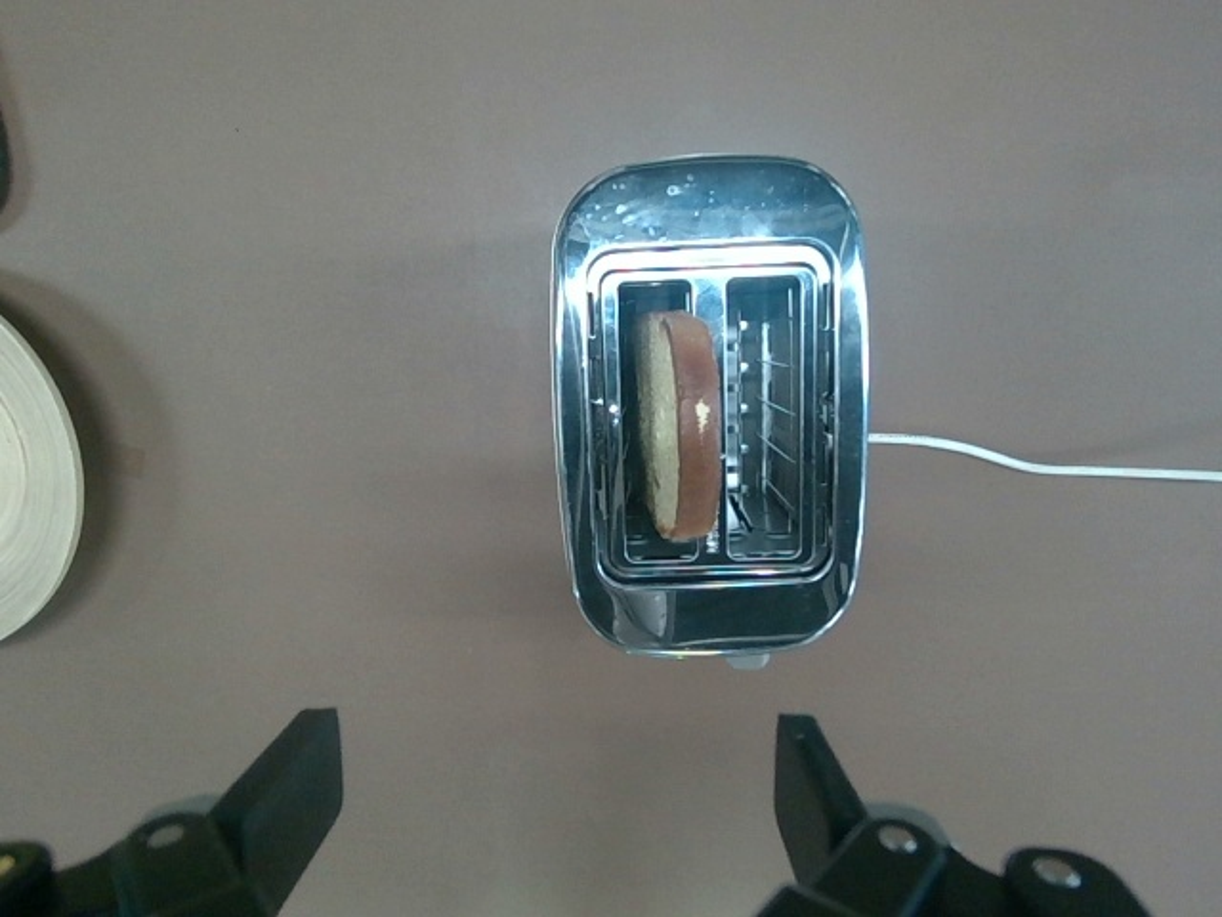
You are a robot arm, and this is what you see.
Looking at the picture, what's the actual width of the toaster?
Answer:
154mm, roughly.
Compute the real length of the toaster.
Answer:
That's around 245mm.
